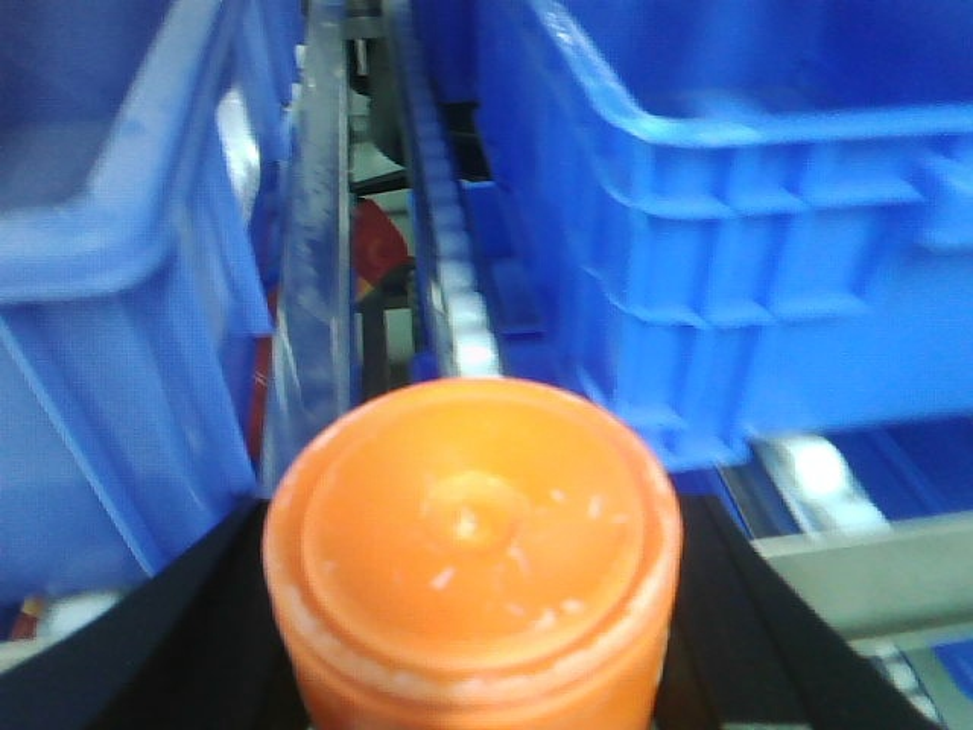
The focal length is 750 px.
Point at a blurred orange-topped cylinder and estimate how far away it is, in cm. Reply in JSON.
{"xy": [473, 533], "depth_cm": 8.3}
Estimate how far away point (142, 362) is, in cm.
22.8
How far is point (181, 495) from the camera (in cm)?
27.4
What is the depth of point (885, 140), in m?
0.25
